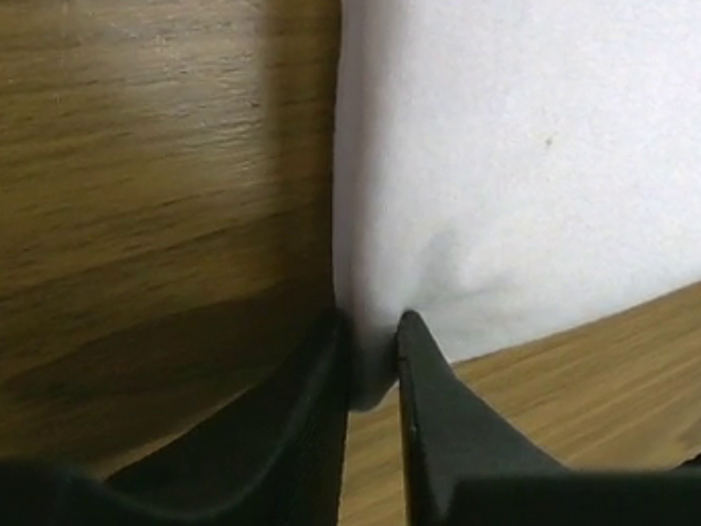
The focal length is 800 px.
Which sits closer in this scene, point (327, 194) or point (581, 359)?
point (327, 194)

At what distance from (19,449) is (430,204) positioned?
0.08m

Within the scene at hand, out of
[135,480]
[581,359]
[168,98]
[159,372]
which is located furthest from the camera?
[581,359]

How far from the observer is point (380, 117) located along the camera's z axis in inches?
4.90

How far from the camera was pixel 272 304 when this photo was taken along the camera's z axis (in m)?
0.14

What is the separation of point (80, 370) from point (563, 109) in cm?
9.2

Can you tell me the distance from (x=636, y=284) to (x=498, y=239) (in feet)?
0.16

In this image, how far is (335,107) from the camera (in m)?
0.13

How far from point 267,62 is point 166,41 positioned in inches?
0.64

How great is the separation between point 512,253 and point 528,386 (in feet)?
0.20

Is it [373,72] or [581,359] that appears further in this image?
[581,359]

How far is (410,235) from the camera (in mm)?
137

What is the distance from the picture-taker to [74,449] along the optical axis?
13.5cm

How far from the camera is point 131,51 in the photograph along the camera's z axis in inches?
4.27

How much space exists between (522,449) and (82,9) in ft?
0.25

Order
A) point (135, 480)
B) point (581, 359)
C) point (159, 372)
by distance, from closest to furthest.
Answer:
point (135, 480), point (159, 372), point (581, 359)

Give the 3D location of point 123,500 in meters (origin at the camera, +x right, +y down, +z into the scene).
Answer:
(-0.011, 0.012, 0.041)

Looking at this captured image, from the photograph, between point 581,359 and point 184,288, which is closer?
point 184,288

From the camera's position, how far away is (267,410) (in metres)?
0.10

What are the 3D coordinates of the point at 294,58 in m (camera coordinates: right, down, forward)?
(-0.008, -0.031, 0.122)

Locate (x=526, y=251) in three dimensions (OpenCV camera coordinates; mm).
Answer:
(34, -2, 152)

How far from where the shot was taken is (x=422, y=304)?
0.479ft

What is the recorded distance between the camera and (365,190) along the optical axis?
0.13m
